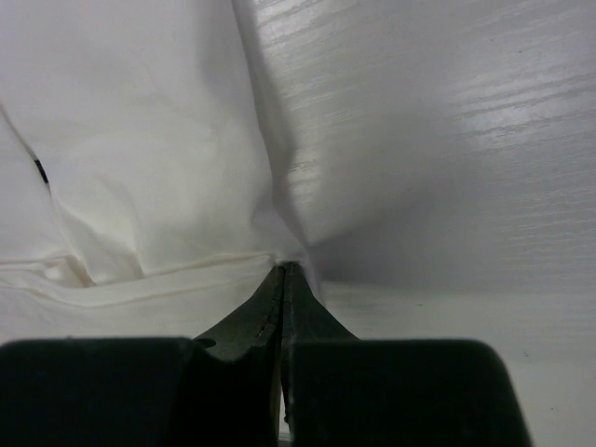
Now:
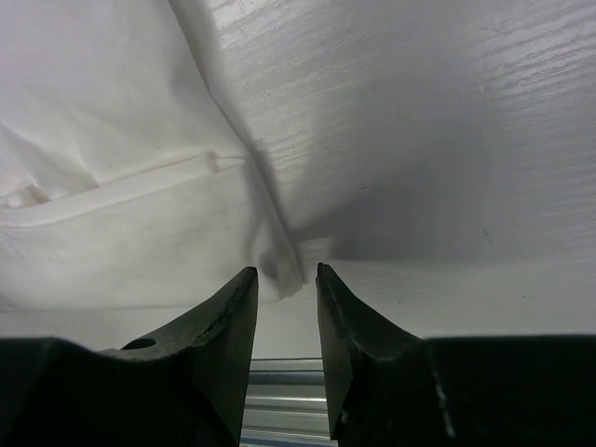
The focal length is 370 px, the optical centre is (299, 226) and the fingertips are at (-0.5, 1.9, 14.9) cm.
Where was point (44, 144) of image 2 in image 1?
[97, 226]
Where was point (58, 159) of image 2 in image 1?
[110, 243]
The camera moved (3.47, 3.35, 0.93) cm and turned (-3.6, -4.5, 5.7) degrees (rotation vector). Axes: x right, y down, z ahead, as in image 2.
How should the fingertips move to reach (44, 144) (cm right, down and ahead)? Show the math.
Match in image 1: (97, 226)
Lens distortion: small
Corrected for the turn = (97, 226) rotated by (3.6, 4.5, -5.7) degrees = (133, 221)
Shift in x = 133 - 44 = 89 px
Pixels from centre = 133 - 299 = -166 px
Depth = (focal length * move right - pixels from centre * move ahead) / shift = (370 * 3.47 - (-166) * 0.93) / 89 = (1283.9 - (-154.38)) / 89 = 1438.28 / 89 = 16.2 cm
Right of the camera: about -11.4 cm
Down from the camera: about -3.6 cm
From the fingertips = (right, down, depth) - fingertips = (-11.4, -3.6, 16.2) - (-0.5, 1.9, 14.9) = (-10.9, -5.5, 1.3) cm
Is that point where the fingertips would close? no
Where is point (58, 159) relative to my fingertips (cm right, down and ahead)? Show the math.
Match in image 1: (110, 243)
Lens distortion: small
Corrected for the turn = (110, 243) rotated by (3.6, 4.5, -5.7) degrees = (147, 236)
Shift in x = 147 - 58 = 89 px
Pixels from centre = 147 - 299 = -152 px
Depth = (focal length * move right - pixels from centre * move ahead) / shift = (370 * 3.47 - (-152) * 0.93) / 89 = (1283.9 - (-141.36)) / 89 = 1425.26 / 89 = 16.0 cm
Right of the camera: about -10.6 cm
Down from the camera: about -2.9 cm
From the fingertips = (right, down, depth) - fingertips = (-10.6, -2.9, 16.0) - (-0.5, 1.9, 14.9) = (-10.1, -4.8, 1.1) cm
Is that point where the fingertips would close? no
